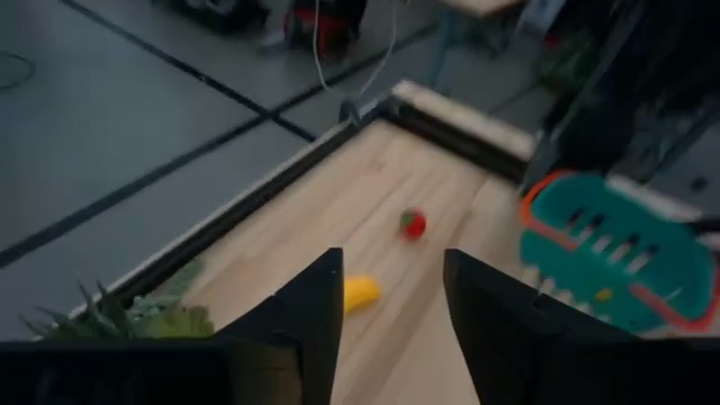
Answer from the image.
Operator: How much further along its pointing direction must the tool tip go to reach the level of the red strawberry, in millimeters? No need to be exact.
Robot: 387
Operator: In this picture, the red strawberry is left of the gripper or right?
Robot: right
